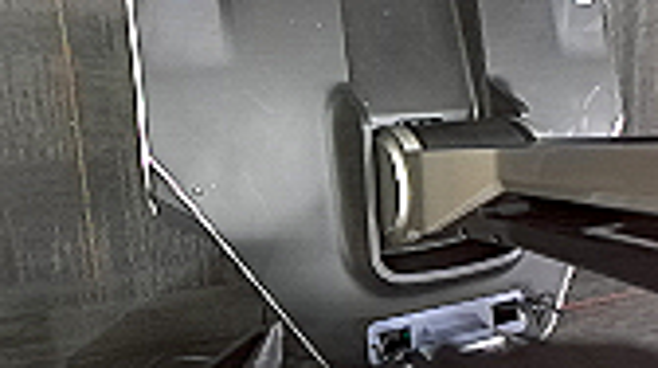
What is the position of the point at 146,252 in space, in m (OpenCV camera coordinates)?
(-0.325, 0.108, 0.640)

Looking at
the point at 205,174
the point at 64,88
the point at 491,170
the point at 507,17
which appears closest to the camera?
the point at 491,170

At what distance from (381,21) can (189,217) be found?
345mm

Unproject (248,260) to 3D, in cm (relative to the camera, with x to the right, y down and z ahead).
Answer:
(-8.1, 7.1, 37.4)

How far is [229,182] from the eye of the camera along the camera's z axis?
37.1 centimetres

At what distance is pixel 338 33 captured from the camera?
407mm

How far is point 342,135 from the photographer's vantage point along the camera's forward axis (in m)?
0.387

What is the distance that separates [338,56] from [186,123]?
18.6 cm

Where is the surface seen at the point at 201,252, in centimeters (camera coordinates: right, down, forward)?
(-23.5, 11.3, 67.2)

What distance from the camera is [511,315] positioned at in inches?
18.13

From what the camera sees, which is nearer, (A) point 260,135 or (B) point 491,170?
(B) point 491,170

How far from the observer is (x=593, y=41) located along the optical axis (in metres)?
0.507

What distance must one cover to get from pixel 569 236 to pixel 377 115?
10.76 inches

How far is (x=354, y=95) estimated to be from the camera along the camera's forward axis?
0.415 m

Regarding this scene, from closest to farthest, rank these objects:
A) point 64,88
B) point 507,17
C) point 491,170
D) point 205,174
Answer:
point 491,170, point 205,174, point 507,17, point 64,88

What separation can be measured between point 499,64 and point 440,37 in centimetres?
8.6

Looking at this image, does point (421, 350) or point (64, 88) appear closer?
point (421, 350)

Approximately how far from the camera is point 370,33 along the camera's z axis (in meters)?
0.454

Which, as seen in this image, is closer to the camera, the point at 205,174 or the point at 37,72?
the point at 205,174

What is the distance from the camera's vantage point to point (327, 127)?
39.7 cm

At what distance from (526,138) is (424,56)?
0.179 m

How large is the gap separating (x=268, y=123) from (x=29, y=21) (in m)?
0.488

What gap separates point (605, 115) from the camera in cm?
51.1
